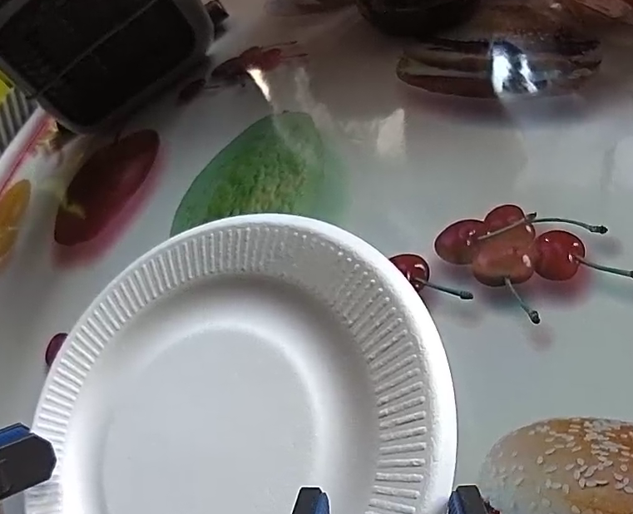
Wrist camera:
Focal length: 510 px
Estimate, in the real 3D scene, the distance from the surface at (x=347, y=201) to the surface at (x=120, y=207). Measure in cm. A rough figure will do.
14 centimetres
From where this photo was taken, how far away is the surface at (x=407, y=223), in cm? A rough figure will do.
18 centimetres
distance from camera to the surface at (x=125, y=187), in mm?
273 millimetres
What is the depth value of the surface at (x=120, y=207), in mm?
265 millimetres
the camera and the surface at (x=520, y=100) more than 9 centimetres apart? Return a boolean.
true
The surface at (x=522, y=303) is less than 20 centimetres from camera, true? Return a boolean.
true
